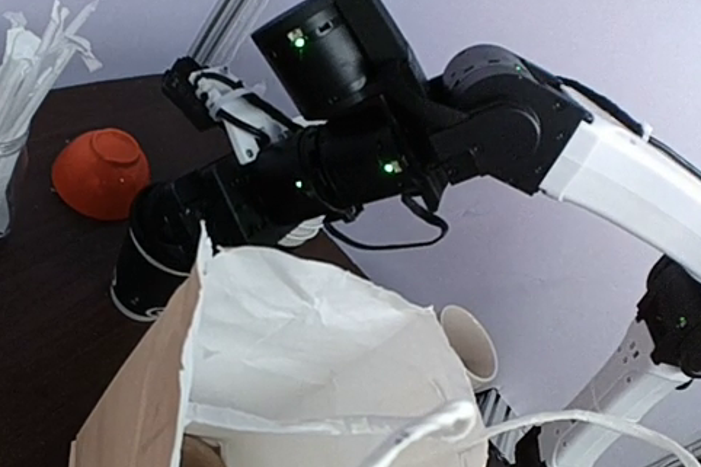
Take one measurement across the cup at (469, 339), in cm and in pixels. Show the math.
Physical span ≈ 9.0 cm
Opposite edges: (451, 305), (491, 380)
Span in pixels = √((491 − 451)² + (380 − 305)²) = 85 px
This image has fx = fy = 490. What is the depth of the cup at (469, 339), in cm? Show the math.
Distance = focal length × physical span / span in pixels = 490 × 9.0 / 85 = 51.9 cm
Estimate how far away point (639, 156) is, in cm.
22.2
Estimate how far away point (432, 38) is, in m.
0.579
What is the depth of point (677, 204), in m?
0.233
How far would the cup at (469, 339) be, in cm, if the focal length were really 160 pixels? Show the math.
Distance = focal length × physical span / span in pixels = 160 × 9.0 / 85 = 16.9 cm
